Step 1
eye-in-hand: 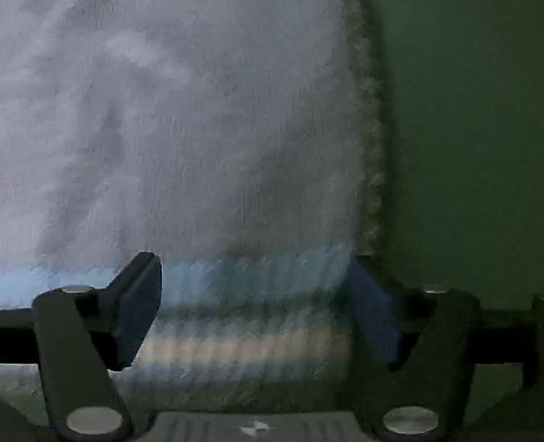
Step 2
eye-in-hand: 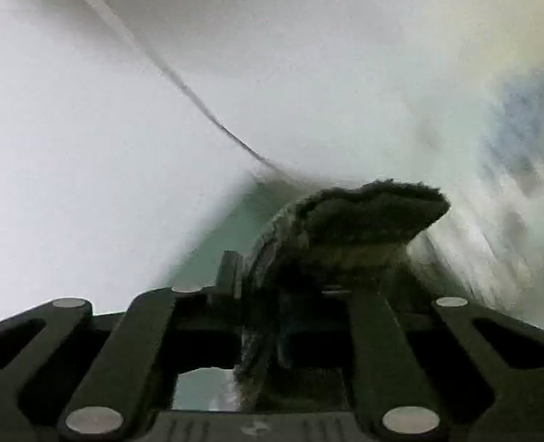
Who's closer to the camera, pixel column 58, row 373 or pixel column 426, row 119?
Out of pixel column 58, row 373 and pixel column 426, row 119, closest to the camera is pixel column 58, row 373.
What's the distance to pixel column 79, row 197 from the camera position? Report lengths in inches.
Measured from the camera, pixel column 79, row 197 is 25 inches away.
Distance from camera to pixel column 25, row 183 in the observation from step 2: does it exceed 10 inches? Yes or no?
yes
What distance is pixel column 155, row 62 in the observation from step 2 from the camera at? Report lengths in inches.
The picture puts pixel column 155, row 62 in the observation from step 2 at a depth of 24 inches.
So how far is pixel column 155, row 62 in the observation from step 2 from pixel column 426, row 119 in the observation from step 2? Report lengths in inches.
Pixel column 426, row 119 in the observation from step 2 lies at a distance from pixel column 155, row 62 in the observation from step 2 of about 13 inches.
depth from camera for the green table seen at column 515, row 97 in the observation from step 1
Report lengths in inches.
The green table seen at column 515, row 97 in the observation from step 1 is at a depth of 7 inches.
